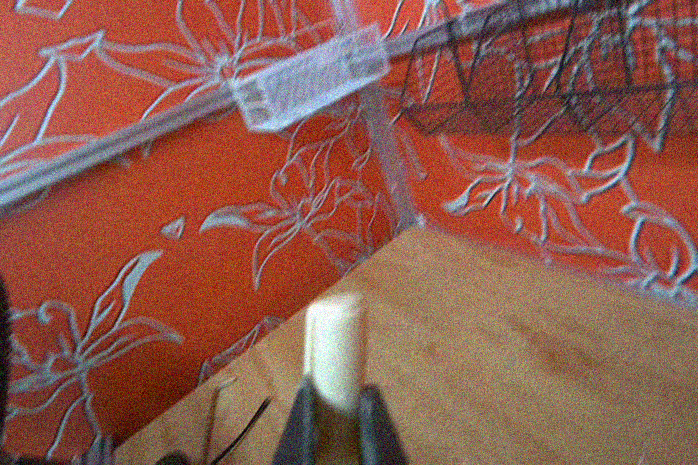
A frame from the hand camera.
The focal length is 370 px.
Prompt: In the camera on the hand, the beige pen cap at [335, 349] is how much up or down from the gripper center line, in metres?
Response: Around 0.021 m up, I think.

